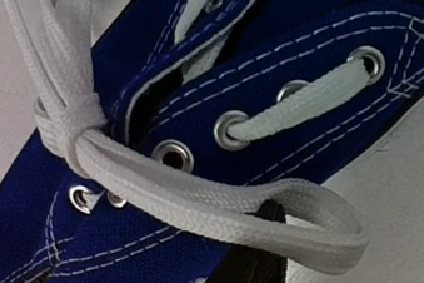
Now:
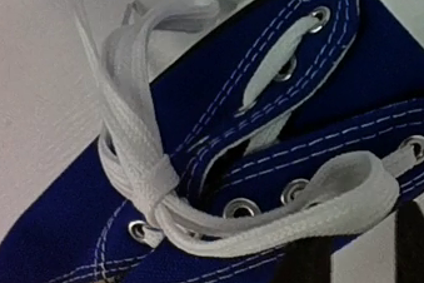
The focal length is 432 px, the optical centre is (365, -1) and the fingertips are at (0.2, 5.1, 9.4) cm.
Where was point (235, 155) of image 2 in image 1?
[164, 93]
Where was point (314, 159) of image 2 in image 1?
[246, 85]
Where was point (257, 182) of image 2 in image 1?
[185, 118]
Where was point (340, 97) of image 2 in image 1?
[275, 16]
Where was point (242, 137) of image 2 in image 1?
[164, 69]
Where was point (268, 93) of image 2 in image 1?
[198, 24]
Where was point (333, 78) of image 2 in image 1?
out of view
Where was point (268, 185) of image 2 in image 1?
[198, 121]
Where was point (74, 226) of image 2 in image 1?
[32, 210]
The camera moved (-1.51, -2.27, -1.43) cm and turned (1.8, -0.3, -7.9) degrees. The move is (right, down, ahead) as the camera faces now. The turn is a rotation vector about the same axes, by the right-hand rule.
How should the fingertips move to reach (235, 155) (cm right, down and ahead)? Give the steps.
Same point in image 1: (164, 93)
Lens distortion: too large to triangulate
Depth by eye ≈ 10.3 cm
Right of the camera ≈ -3.3 cm
Down from the camera ≈ 4.0 cm
From the fingertips = (right, down, depth) - fingertips = (-3.3, 4.0, 10.3) - (0.2, 5.1, 9.4) = (-3.5, -1.1, 0.9) cm
Between the fingers? maybe
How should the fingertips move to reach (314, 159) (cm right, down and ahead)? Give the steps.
Same point in image 1: (246, 85)
Lens distortion: significant, but it mostly cancels in the depth
With the camera's turn undone = (246, 85) rotated by (-1.8, 0.3, 7.9) degrees = (236, 82)
Parallax in x = 236 - 314 = -78 px
Pixels from centre = 236 - 365 = -129 px
Depth = (focal length * move right - pixels from centre * move ahead) / parallax = (432 * (-1.51) - (-129) * (-1.43)) / (-78) = (-652.32 - 184.47) / (-78) = -836.79 / (-78) = 10.7 cm
Right of the camera ≈ -1.3 cm
Down from the camera ≈ 4.2 cm
From the fingertips = (right, down, depth) - fingertips = (-1.3, 4.2, 10.7) - (0.2, 5.1, 9.4) = (-1.5, -0.9, 1.3) cm
Between the fingers? no
